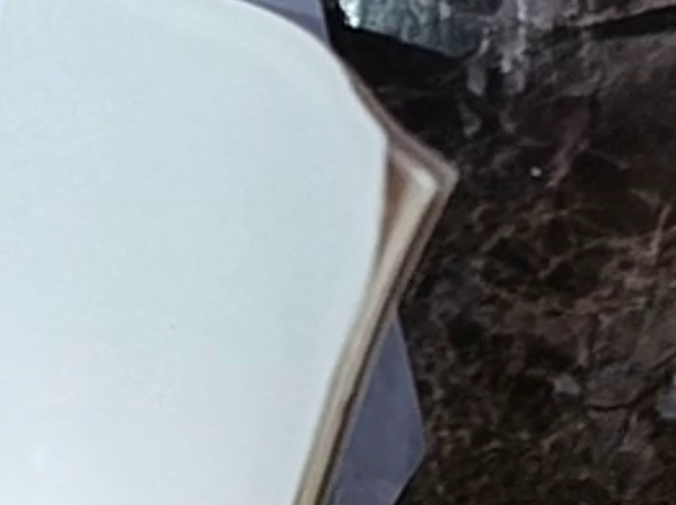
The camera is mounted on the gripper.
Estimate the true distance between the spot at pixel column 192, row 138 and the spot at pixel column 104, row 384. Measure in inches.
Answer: Roughly 1.4in in a straight line.
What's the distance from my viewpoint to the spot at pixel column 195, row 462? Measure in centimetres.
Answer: Roughly 10.4cm from the viewpoint.
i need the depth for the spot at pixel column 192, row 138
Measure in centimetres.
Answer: Roughly 9.8cm.
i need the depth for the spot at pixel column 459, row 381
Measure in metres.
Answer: Somewhere near 0.091m.
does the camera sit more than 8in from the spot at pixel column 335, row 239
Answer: No
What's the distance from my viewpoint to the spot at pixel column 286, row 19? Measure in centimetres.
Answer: Estimated at 9.2cm.
